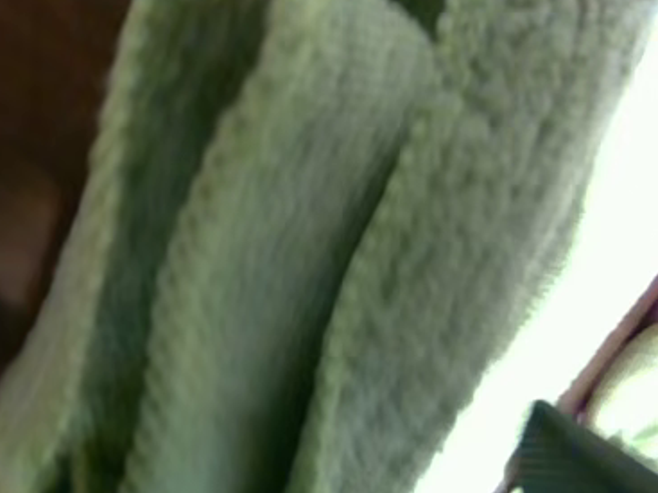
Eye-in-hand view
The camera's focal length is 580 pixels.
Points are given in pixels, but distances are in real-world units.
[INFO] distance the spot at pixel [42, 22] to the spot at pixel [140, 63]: 0.6 inches
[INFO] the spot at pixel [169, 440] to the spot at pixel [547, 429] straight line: 2.2 inches
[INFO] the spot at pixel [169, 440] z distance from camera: 2.4 inches
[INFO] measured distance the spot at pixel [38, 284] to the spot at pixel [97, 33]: 1.4 inches
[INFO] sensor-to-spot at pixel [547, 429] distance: 3.4 inches
